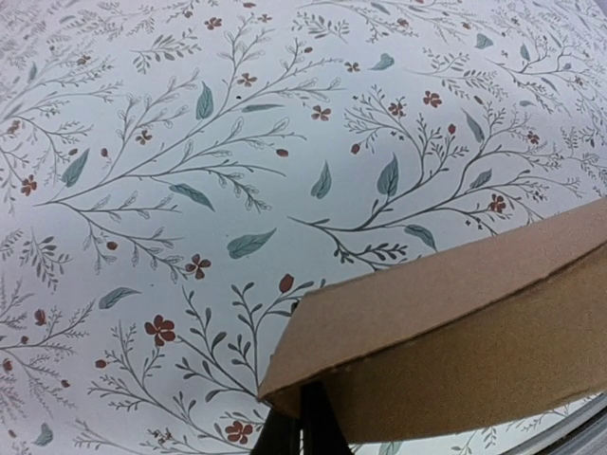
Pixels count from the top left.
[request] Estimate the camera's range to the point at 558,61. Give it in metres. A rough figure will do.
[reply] 0.27 metres
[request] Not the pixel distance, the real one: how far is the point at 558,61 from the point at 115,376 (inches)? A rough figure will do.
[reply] 21 inches
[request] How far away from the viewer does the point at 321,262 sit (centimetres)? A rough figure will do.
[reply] 19 centimetres
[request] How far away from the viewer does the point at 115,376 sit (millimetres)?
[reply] 166 millimetres
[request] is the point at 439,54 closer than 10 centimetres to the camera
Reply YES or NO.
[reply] NO
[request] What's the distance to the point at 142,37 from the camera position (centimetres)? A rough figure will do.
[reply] 24 centimetres
